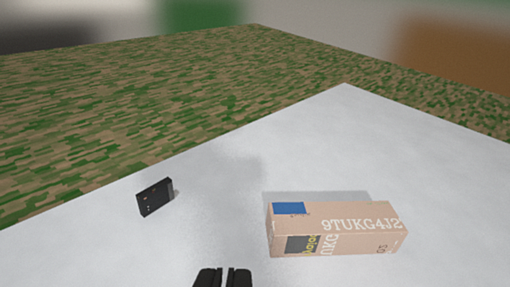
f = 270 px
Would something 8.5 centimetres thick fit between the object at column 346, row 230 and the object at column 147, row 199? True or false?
true
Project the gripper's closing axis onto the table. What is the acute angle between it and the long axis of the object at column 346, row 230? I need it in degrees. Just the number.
5
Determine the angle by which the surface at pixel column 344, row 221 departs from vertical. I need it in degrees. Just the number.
90
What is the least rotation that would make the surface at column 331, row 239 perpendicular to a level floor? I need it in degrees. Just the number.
0
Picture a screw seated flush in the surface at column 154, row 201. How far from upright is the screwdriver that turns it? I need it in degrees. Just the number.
90
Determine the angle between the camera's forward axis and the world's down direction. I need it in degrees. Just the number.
55
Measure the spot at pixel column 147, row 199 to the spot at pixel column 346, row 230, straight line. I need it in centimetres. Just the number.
26.8
